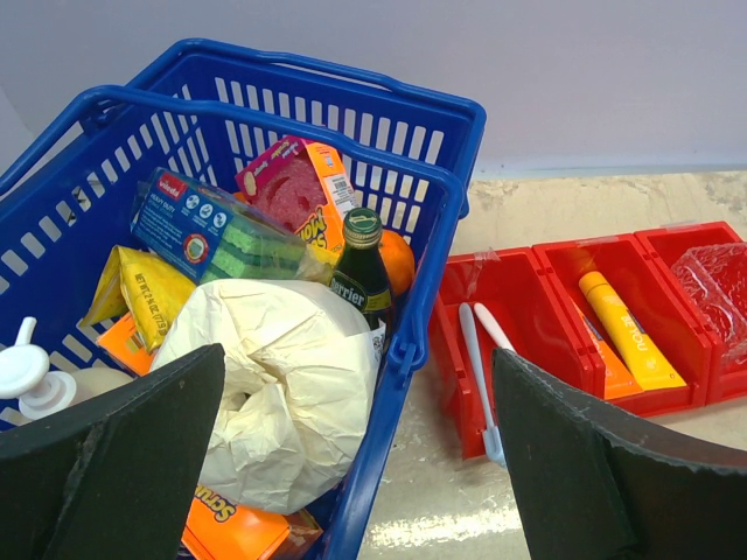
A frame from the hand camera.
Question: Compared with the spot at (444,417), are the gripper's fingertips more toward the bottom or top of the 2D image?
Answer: The gripper's fingertips are nearer the top of the 2D image than the spot at (444,417).

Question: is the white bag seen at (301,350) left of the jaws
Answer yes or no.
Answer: Yes.

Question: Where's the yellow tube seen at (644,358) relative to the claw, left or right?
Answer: Confirmed: right.

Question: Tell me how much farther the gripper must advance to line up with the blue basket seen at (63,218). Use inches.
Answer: Close to 6.9 in.

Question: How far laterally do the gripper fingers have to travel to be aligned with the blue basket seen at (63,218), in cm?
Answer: About 22.1 cm left.

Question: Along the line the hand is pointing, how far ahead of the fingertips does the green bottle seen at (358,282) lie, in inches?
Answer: The green bottle seen at (358,282): 6.0 in.

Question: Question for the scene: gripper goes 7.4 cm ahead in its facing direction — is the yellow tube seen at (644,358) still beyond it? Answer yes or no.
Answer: Yes.

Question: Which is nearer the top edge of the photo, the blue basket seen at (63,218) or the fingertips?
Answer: The blue basket seen at (63,218) is closer to the top edge than the fingertips.

